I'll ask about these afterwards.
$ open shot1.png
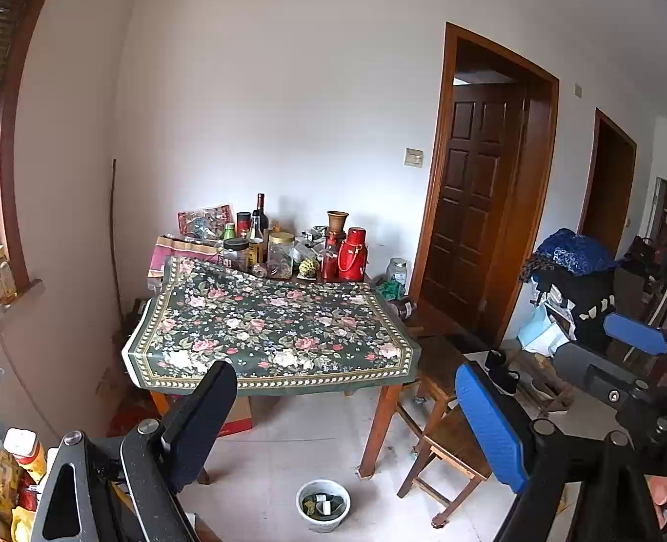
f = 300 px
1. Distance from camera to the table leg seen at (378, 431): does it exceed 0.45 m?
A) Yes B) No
A
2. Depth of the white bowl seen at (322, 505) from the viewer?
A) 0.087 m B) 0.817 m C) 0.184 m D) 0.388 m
B
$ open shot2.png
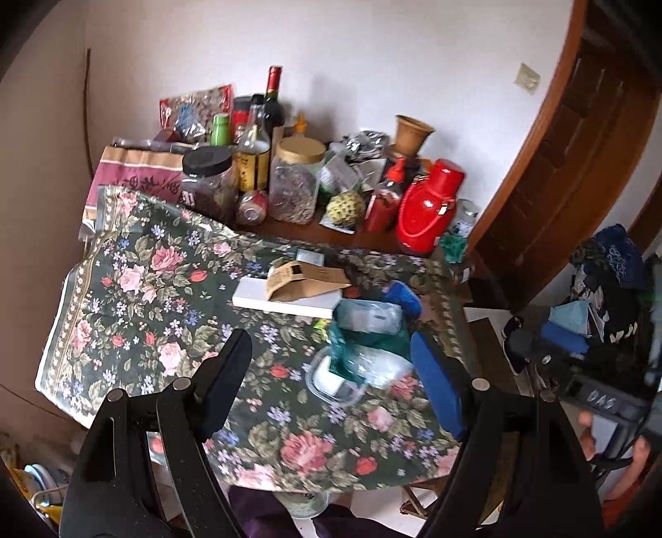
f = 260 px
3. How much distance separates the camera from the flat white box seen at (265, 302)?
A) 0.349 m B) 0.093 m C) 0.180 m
A
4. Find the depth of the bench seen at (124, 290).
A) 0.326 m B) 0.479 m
A
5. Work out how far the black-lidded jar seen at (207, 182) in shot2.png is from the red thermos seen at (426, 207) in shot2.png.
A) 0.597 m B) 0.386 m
B
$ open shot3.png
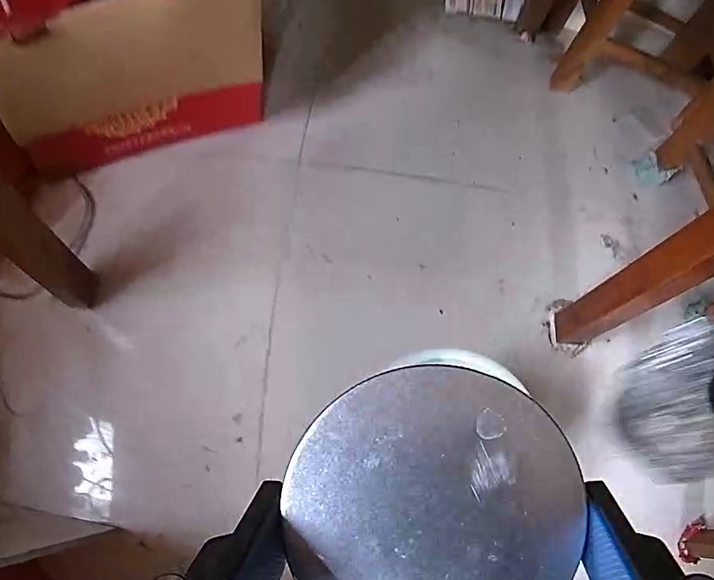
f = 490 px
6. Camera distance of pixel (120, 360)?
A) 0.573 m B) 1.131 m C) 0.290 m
A
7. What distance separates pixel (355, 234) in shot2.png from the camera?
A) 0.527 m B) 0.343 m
A
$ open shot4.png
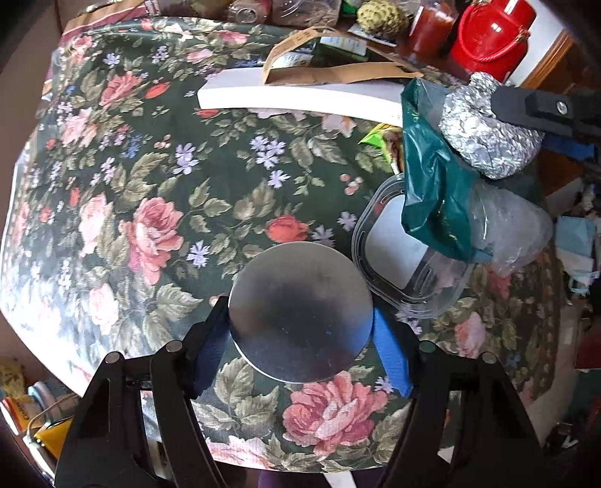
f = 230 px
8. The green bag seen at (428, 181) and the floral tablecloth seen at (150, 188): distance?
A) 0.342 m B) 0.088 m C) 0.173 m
C
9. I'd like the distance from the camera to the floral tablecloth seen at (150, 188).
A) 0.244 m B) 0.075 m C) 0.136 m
C
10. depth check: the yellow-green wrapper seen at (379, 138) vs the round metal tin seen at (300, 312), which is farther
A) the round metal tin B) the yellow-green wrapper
B
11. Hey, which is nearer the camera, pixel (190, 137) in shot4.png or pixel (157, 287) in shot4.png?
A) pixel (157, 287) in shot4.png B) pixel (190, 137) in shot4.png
A
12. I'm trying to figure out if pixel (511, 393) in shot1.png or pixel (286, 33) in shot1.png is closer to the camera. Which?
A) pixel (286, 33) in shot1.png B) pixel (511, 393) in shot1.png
A
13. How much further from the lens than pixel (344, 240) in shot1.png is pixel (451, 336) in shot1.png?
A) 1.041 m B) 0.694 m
A
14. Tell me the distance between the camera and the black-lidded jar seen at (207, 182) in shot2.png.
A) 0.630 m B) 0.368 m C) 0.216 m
B
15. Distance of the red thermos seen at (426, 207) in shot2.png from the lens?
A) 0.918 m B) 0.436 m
B
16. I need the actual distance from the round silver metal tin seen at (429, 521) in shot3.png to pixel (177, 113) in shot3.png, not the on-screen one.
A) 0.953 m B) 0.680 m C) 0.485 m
B
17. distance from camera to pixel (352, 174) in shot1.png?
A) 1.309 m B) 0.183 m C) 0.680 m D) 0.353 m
A
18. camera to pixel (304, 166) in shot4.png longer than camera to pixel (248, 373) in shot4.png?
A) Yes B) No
A
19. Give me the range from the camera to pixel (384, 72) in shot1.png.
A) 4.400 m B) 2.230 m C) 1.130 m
C
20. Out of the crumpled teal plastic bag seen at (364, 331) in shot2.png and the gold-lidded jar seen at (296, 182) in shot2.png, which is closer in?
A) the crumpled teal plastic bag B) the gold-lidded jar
A
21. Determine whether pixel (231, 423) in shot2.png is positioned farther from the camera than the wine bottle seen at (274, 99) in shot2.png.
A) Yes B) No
B
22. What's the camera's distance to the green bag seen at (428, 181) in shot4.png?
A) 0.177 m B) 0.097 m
B
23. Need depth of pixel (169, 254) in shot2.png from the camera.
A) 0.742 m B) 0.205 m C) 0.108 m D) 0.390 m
D
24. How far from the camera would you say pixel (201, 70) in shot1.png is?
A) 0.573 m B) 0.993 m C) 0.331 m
B
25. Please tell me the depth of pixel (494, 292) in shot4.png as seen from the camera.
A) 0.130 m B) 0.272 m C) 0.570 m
A
